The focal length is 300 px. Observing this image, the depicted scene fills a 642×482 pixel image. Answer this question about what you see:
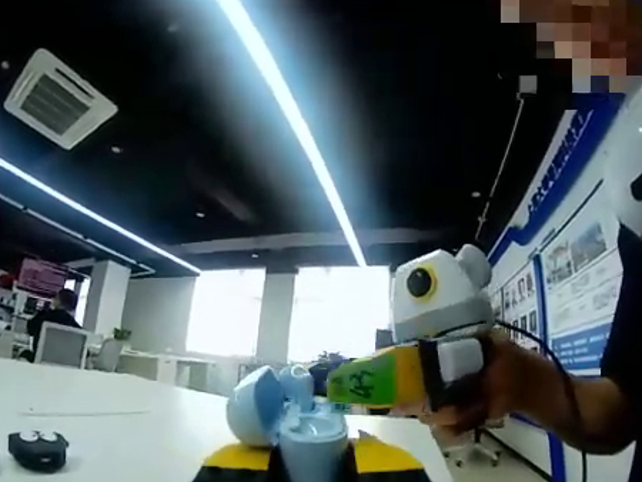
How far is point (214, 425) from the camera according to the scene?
476mm

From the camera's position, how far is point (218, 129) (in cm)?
241.9

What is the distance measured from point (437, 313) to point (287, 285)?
532.4 centimetres

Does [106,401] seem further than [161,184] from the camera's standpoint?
No

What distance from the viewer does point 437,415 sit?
180 millimetres

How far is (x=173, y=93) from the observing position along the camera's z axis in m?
1.924

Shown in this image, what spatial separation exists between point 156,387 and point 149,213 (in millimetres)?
3632

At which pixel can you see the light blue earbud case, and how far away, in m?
(310, 454), 0.075 m

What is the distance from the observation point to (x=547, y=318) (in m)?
1.929

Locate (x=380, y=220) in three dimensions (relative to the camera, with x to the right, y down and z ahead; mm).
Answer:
(797, -292, 4025)

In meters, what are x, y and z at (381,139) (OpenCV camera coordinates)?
(0.532, -0.920, 2.537)

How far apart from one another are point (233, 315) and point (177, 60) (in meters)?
4.678

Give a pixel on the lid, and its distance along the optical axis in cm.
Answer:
[251,407], 8.2 cm

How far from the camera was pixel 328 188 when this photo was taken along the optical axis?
2970 mm

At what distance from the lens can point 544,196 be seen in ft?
6.656

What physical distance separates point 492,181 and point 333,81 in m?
2.050

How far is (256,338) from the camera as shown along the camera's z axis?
16.613ft

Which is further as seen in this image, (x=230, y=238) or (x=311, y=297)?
(x=311, y=297)

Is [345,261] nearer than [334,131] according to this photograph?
No
